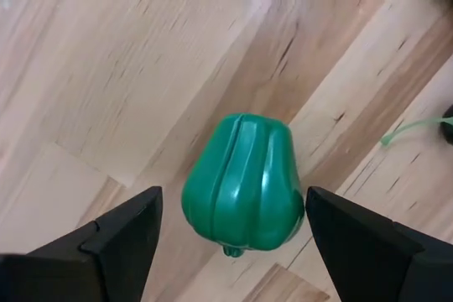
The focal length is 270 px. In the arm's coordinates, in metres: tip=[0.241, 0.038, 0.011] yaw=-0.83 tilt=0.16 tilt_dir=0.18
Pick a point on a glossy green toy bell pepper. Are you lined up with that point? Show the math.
Glossy green toy bell pepper: pixel (241, 182)
Going straight down, the gripper lands at: (240, 200)
Gap right in the picture ≈ -0.002 m
Gap up in the picture ≈ 0.011 m
Picture right, in the arm's axes = (cos(yaw), sin(yaw)) = (cos(-0.83), sin(-0.83)) = (0.675, -0.738)
Picture up, in the arm's axes = (-sin(yaw), cos(yaw)) = (0.738, 0.675)
Move = gap right × picture right + gap up × picture up = -0.002 × (0.675, -0.738) + 0.011 × (0.738, 0.675) = (0.007, 0.009) m
Goal = tip + move = (0.241, 0.038) + (0.007, 0.009) = (0.248, 0.047) m
Distance to move = √(0.007² + 0.009²) = 0.011 m
Lined up (within 0.02 m)? 0.011 < 0.02, so yes
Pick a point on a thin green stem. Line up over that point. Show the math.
Thin green stem: pixel (450, 121)
Going straight down, the gripper lands at: (240, 200)
Gap right in the picture ≈ 0.103 m
Gap up in the picture ≈ 0.029 m
Picture right, in the arm's axes = (cos(yaw), sin(yaw)) = (cos(-0.83), sin(-0.83)) = (0.675, -0.738)
Picture up, in the arm's axes = (-sin(yaw), cos(yaw)) = (0.738, 0.675)
Move = gap right × picture right + gap up × picture up = 0.103 × (0.675, -0.738) + 0.029 × (0.738, 0.675) = (0.091, -0.056) m
Goal = tip + move = (0.241, 0.038) + (0.091, -0.056) = (0.332, -0.018) m
Distance to move = √(0.091² + (-0.056)²) = 0.107 m
Lined up before moving (within 0.02 m)? 0.107 ≥ 0.02, so no
